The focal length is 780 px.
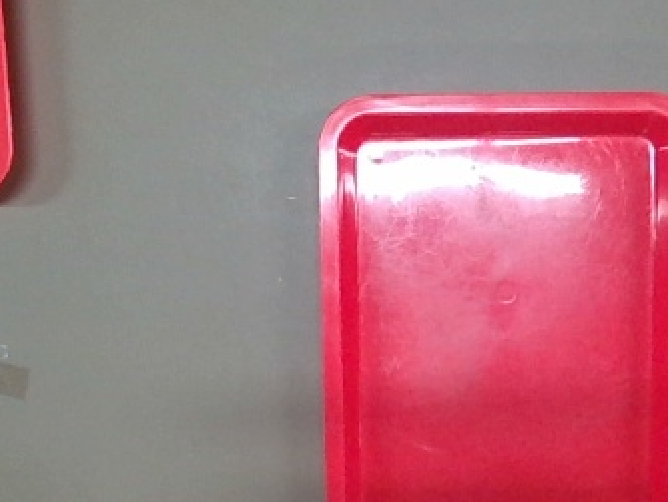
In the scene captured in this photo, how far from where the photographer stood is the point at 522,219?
0.560 m

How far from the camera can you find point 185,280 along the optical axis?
591 mm

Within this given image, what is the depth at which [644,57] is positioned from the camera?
1.811 ft

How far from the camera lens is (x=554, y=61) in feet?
1.836

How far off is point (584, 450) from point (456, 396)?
10.5 cm

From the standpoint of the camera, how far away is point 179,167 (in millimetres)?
592

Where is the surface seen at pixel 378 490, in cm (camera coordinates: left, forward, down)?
(-3.3, 57.1, 18.1)

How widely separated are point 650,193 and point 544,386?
16.0 centimetres

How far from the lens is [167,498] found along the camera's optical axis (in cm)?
59.3

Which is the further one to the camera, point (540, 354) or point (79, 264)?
point (79, 264)

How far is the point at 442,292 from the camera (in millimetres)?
567

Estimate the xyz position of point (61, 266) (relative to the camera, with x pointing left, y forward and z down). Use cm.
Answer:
(20.1, 60.2, 1.3)

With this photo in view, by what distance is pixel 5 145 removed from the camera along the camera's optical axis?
57.7 cm

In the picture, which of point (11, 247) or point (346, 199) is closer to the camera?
point (346, 199)

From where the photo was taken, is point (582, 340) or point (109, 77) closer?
point (582, 340)

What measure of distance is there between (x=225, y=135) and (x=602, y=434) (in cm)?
35.5

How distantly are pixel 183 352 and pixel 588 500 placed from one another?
1.067 ft

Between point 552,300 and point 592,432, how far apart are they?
10.4cm

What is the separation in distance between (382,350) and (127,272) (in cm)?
19.8

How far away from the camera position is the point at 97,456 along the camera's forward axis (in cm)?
59.9

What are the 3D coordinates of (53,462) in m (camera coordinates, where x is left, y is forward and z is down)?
(0.214, 0.603, 0.163)
